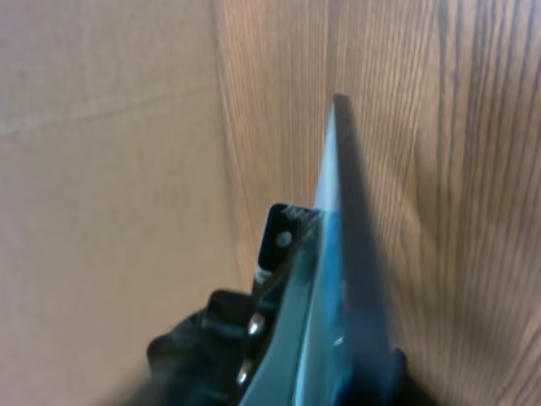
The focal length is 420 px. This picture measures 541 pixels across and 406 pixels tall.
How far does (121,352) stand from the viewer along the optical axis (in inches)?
22.02

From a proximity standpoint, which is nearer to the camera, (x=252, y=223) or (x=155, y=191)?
(x=155, y=191)

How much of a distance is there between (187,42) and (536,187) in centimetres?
35.3

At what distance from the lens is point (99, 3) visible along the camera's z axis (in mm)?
375

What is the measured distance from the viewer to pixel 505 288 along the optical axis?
306mm

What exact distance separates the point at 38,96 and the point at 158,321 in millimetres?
330

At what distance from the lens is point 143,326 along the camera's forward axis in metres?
0.57

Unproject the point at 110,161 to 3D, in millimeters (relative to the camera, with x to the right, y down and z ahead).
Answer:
(-164, -43, 442)

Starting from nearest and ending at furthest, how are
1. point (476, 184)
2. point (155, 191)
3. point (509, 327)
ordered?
point (476, 184)
point (509, 327)
point (155, 191)

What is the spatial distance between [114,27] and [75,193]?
166 millimetres

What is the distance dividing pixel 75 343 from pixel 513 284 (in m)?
0.47

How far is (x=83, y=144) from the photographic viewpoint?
0.42 meters

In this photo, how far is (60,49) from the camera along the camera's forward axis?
0.37 m

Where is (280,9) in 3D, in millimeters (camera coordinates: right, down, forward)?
(10, -171, 369)

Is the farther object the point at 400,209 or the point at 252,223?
the point at 252,223

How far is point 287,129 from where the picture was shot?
1.399 feet

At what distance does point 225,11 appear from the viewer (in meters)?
0.43

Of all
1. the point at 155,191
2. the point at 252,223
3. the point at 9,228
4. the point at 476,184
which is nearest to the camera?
the point at 476,184

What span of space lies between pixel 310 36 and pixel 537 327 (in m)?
0.29

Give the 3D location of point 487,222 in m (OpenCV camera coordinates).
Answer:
(0.157, 0.014, 0.297)

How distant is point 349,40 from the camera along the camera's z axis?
1.072ft

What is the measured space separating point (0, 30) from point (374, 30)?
0.29 meters

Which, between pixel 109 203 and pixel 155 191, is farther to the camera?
pixel 155 191
